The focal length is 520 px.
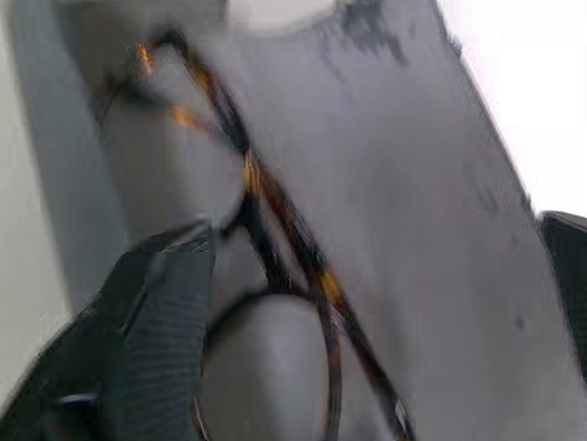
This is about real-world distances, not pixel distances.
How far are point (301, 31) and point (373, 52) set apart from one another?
0.026 metres

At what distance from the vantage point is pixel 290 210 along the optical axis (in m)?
0.152

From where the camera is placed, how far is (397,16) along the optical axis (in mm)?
156

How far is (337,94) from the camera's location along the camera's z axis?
0.551 feet

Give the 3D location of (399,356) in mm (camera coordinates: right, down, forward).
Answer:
(30, 39, 147)

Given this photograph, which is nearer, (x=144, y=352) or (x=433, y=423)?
(x=144, y=352)

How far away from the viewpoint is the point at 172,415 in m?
0.077

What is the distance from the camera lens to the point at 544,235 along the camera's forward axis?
95 millimetres

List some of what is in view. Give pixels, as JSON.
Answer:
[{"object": "glasses", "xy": [295, 305]}]

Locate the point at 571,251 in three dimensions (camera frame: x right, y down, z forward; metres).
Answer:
(0.048, 0.005, 0.086)

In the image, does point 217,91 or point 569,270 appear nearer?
point 569,270

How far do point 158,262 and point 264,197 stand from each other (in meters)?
0.077

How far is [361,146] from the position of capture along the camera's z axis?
0.164 metres

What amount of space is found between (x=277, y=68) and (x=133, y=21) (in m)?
0.045

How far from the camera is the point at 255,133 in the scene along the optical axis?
0.511 ft

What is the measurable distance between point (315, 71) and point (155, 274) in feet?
0.372

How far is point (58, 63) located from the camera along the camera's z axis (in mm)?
108

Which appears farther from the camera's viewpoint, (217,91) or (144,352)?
(217,91)
